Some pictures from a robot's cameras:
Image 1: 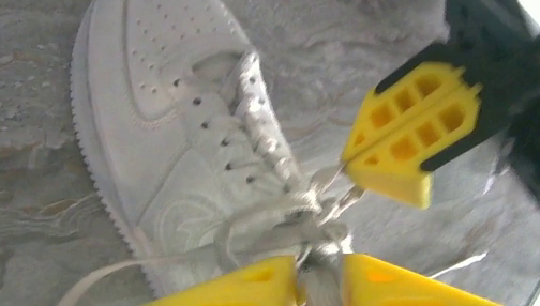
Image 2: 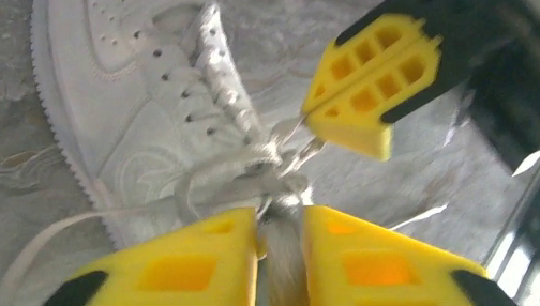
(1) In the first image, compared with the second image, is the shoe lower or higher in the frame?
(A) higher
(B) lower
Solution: (B) lower
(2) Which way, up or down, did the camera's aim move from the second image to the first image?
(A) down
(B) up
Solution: (B) up
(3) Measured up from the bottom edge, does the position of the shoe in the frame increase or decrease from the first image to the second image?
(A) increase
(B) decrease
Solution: (A) increase
